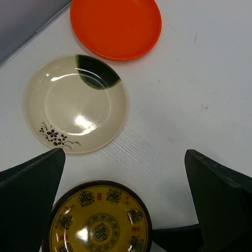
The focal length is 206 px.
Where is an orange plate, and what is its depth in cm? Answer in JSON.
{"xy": [116, 26], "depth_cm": 34.4}
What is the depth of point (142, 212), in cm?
30.0
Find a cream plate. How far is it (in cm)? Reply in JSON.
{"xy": [75, 103], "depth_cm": 31.4}
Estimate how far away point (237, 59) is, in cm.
38.7
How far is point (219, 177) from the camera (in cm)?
9.2
